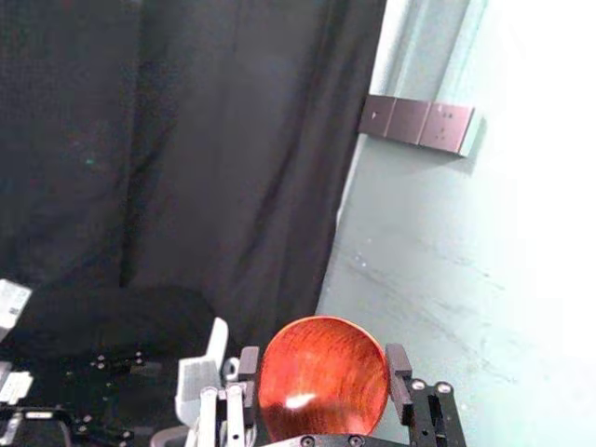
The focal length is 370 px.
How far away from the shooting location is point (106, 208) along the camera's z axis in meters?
0.73

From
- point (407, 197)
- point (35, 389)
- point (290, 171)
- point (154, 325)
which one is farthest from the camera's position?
point (290, 171)

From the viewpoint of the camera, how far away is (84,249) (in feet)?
2.42

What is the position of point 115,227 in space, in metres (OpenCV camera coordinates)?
(-0.376, 0.007, 0.752)

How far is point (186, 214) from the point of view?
82.7 cm

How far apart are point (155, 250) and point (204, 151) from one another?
9.81 inches

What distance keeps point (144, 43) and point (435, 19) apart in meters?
0.57

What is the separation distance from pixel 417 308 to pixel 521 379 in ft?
0.70

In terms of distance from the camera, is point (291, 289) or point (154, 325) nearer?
point (154, 325)

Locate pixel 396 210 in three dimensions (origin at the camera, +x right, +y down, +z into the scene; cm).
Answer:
(21.8, -3.0, 80.8)

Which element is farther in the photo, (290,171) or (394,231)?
(290,171)

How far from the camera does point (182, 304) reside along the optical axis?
823mm

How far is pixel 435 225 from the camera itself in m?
0.73

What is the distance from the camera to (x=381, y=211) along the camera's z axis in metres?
0.84

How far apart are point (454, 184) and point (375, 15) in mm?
420

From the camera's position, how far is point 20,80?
58.7 cm

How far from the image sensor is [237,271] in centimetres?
93.0

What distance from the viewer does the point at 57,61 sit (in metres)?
0.60

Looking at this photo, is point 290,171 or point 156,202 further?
point 290,171

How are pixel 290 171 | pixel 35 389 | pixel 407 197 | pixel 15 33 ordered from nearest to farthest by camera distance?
pixel 35 389 → pixel 15 33 → pixel 407 197 → pixel 290 171

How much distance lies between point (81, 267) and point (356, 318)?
2.021 ft

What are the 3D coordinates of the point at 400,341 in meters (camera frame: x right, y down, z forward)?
(0.221, 0.250, 0.781)

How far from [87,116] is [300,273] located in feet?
1.91
